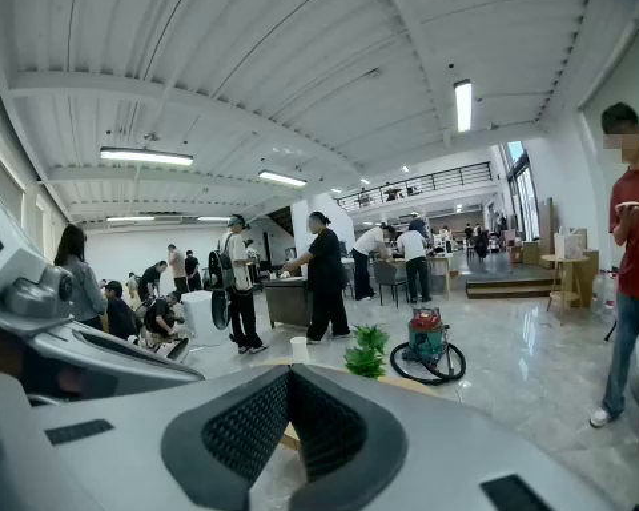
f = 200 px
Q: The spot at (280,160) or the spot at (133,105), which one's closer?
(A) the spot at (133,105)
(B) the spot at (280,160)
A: A
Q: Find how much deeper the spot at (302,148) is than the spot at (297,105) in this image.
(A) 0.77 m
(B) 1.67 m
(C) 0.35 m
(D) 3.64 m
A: A
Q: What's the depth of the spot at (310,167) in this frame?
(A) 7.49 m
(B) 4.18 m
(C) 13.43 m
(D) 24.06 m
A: B
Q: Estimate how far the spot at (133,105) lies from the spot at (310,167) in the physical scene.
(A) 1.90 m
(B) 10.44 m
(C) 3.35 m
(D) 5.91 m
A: C
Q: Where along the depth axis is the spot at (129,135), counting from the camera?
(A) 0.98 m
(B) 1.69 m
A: B
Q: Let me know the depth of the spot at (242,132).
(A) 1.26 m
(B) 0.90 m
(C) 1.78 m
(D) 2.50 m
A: D
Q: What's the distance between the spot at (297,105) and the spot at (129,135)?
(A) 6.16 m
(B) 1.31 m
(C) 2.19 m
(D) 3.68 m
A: C
